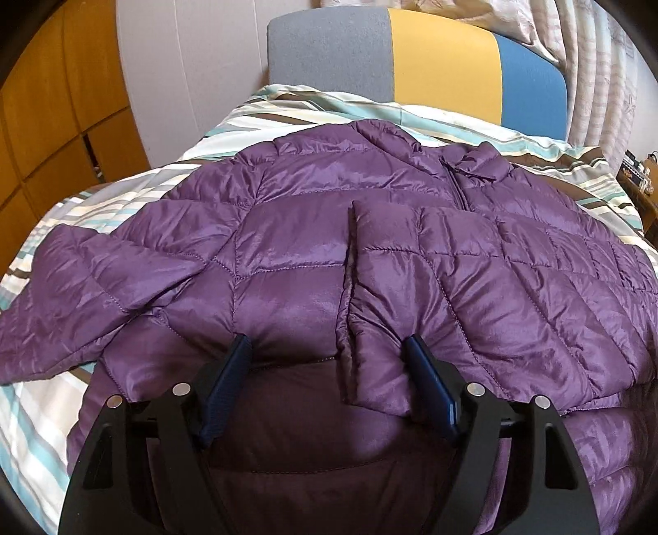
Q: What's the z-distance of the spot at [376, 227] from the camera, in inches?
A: 5.4 in
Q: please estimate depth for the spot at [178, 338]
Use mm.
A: 112 mm
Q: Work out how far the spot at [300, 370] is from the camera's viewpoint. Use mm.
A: 108 mm
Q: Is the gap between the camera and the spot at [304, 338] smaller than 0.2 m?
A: yep
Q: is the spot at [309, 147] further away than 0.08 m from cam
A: yep
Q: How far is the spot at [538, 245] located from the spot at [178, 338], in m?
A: 0.242 m
